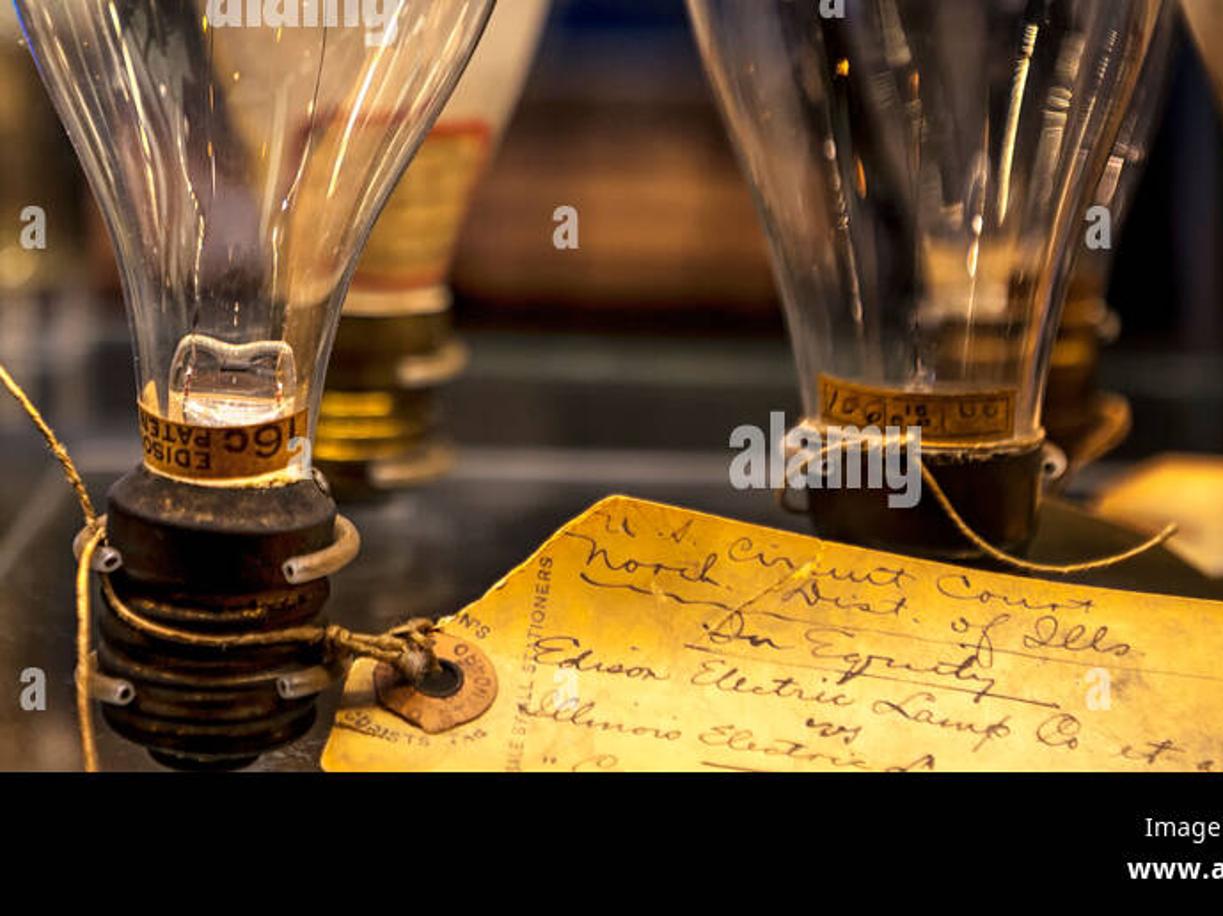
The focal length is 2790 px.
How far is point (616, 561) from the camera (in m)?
0.33
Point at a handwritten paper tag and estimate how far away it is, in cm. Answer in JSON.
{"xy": [849, 663], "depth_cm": 31.4}
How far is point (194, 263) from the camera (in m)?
0.32
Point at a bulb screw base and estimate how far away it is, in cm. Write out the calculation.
Pixel: (217, 606)
Edge pixels: (189, 769), (235, 485)
Apparent size = sqrt((235 - 189)^2 + (769 - 485)^2) = 288 px
Real size: about 3.1 cm
Depth = focal length * real size / apparent size = 2790 * 3.1 / 288 = 30.0 cm
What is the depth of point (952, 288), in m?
0.34
